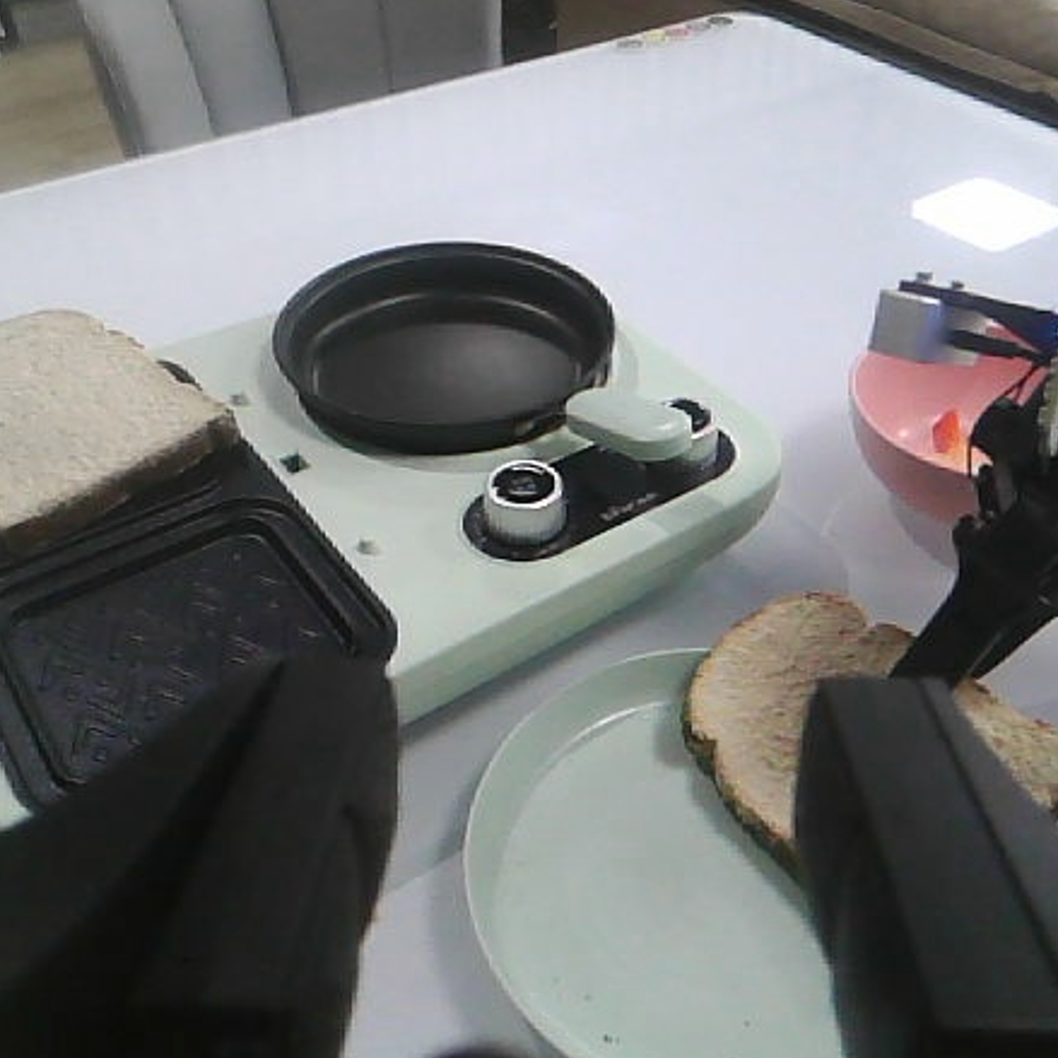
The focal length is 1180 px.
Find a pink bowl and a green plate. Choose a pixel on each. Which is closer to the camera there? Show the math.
Pink bowl: pixel (900, 396), depth ~ 63.0 cm
Green plate: pixel (647, 938), depth ~ 41.6 cm
Depths: 41.6 < 63.0
Closer to the camera: green plate
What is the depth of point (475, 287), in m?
0.645
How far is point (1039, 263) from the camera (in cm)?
80.7
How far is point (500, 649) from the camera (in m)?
0.469
